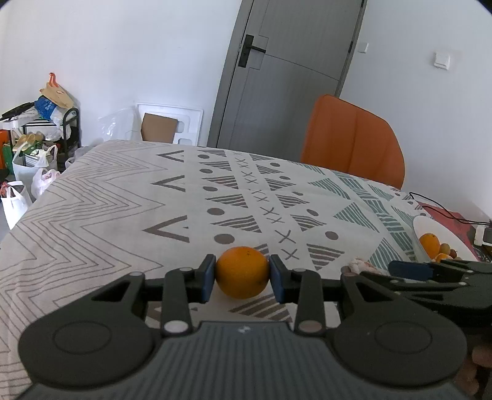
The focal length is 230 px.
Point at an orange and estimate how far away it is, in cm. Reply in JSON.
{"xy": [241, 270], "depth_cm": 13.0}
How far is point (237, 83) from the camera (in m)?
1.371
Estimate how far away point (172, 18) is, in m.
1.036
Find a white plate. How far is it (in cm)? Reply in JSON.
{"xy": [424, 225], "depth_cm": 29.9}
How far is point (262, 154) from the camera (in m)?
1.690
